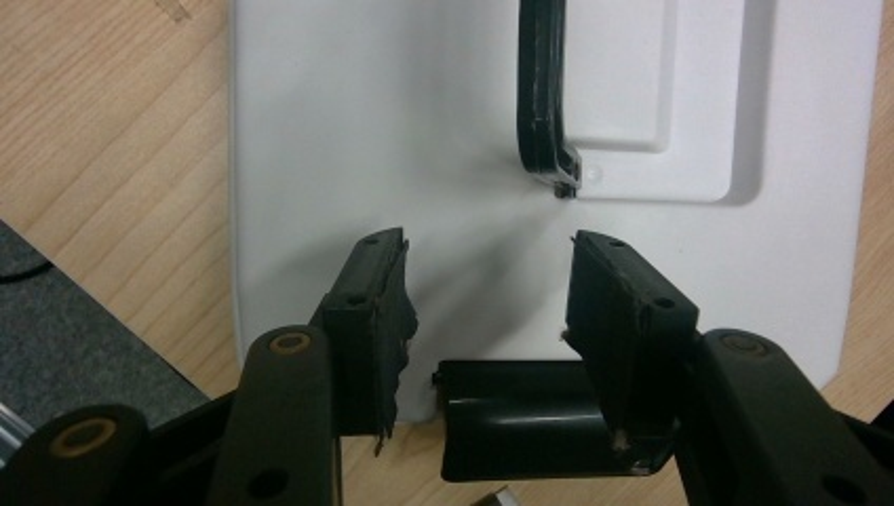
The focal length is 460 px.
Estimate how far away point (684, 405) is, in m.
0.07
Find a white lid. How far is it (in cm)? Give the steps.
Location: (422, 117)
Endpoints: (232, 211), (859, 211)
Apparent span = 859 - 232 = 627 px
Real span ≈ 18.1 cm
Depth = focal length × real span / apparent span = 460 × 18.1 / 627 = 13.3 cm
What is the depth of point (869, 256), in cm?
16.3
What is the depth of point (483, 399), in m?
0.12
